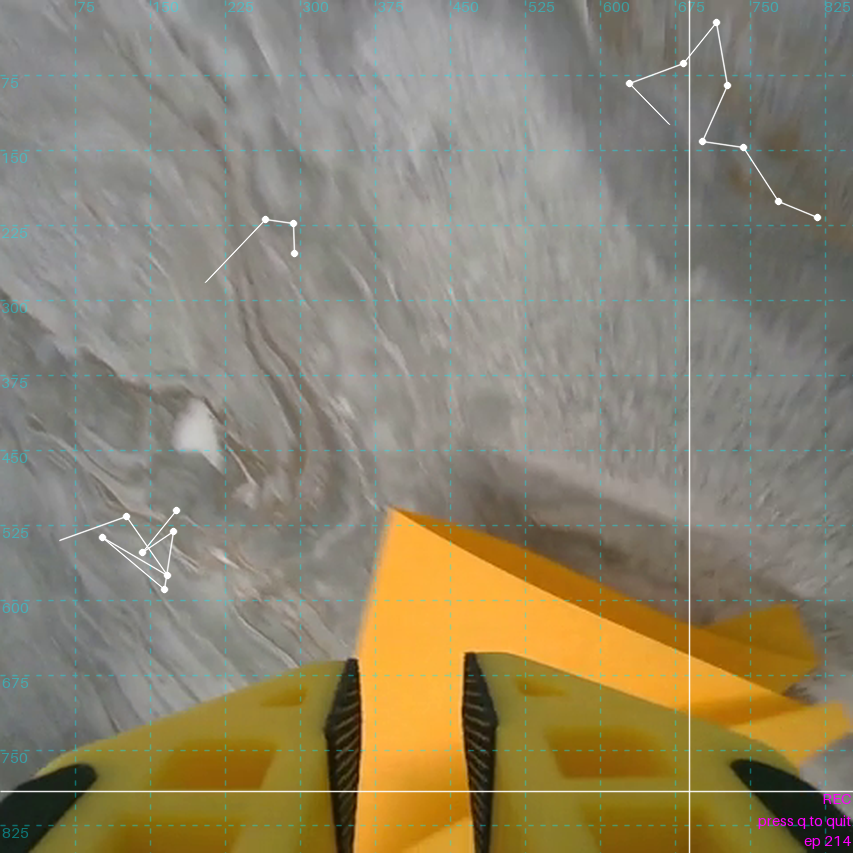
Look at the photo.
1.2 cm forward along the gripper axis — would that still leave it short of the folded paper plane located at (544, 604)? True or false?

True

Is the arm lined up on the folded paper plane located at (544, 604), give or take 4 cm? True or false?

True

